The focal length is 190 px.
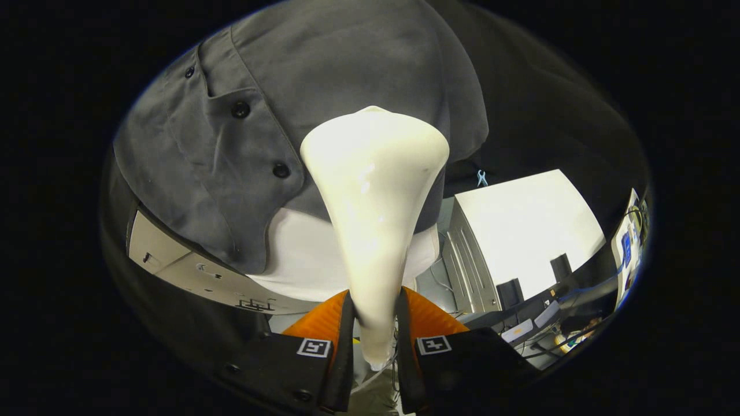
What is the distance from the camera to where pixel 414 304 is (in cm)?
10.9

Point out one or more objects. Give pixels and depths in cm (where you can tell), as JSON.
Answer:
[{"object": "grey shirt", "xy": [324, 81], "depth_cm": 9.8}, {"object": "white garment steamer", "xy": [374, 191], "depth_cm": 12.1}, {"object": "white undershirt", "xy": [295, 253], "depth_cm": 24.3}, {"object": "cluttered counter", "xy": [554, 330]}, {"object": "white cabinet", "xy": [526, 225], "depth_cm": 41.8}]

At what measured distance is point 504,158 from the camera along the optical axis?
810 mm

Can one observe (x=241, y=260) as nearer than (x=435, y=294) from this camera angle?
Yes

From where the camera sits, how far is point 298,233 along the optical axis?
0.213 m

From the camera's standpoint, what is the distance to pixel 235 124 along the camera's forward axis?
104mm

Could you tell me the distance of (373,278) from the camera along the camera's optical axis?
0.120m

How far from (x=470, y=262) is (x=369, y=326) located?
0.506 m

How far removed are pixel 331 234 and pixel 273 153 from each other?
0.123 metres

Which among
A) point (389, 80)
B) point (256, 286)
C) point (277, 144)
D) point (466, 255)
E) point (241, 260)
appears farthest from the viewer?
point (466, 255)

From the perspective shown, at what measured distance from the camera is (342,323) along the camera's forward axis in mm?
92

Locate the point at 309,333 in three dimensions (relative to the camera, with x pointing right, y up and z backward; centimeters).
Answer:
(-3.5, -7.2, -7.7)

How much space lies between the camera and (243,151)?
0.125 metres

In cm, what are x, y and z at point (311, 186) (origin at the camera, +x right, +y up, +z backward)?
(-5.7, 3.1, -16.4)

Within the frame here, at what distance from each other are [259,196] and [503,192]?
2.012 feet

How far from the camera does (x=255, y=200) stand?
17.0 cm

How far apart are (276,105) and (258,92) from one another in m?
0.022

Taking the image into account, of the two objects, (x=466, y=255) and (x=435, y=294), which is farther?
(x=435, y=294)
